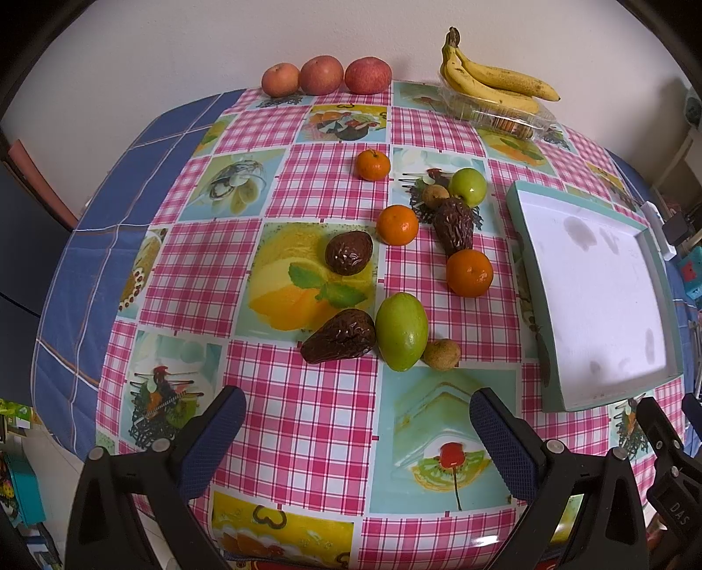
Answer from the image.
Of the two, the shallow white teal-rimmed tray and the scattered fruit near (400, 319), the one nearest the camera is the scattered fruit.
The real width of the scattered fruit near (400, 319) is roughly 0.034 m.
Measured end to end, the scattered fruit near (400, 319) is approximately 0.053 m.
